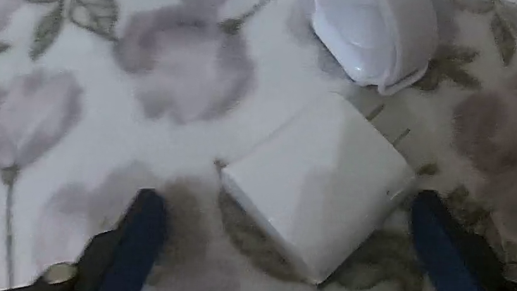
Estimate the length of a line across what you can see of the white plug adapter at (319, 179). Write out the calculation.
Physical size ≈ 3.9 cm
Endpoints: (277, 133), (369, 234)
Apparent size = sqrt((369 - 277)^2 + (234 - 133)^2) = 137 px
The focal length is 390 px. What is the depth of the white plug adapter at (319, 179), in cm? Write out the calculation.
Depth = focal length * physical size / apparent size = 390 * 3.9 / 137 = 11.1 cm
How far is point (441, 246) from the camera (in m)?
0.090
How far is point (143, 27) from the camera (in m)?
0.154
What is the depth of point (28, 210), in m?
0.113
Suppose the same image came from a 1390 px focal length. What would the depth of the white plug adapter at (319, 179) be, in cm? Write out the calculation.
Depth = focal length * physical size / apparent size = 1390 * 3.9 / 137 = 39.6 cm
